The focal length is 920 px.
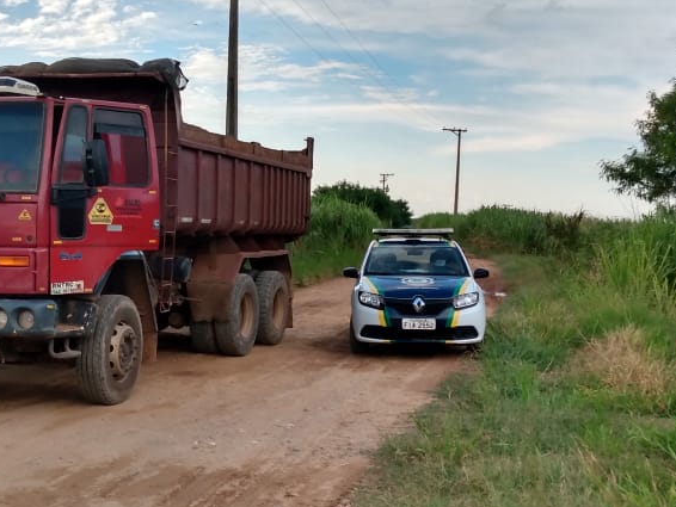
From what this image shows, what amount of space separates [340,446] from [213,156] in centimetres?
466

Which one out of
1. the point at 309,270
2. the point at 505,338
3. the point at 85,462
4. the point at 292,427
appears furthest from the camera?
the point at 309,270

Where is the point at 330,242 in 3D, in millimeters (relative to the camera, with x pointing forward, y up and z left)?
(27381, 320, 248)

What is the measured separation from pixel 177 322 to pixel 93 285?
134 inches

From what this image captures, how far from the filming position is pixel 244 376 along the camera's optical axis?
10.0 m

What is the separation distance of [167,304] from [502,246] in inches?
1226

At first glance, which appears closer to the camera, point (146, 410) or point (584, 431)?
point (584, 431)

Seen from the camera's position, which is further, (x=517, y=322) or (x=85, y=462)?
(x=517, y=322)

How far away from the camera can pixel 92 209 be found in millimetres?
7745

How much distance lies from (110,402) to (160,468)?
6.53ft

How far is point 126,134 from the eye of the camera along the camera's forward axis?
843 cm

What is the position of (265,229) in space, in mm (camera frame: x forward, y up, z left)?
(12769, 332, 1008)

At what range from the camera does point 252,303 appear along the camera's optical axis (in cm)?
1198

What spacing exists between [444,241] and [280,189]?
253 cm

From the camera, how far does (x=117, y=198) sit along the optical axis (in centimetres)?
814

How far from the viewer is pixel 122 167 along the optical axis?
27.2 ft

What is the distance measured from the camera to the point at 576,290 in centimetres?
1377

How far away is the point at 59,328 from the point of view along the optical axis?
289 inches

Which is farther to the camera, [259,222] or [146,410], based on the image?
[259,222]

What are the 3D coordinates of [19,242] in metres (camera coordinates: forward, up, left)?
(7.11, 0.08, 2.51)

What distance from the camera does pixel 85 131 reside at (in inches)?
308

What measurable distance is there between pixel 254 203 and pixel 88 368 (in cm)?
487

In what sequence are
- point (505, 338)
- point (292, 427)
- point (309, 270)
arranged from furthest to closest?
point (309, 270), point (505, 338), point (292, 427)
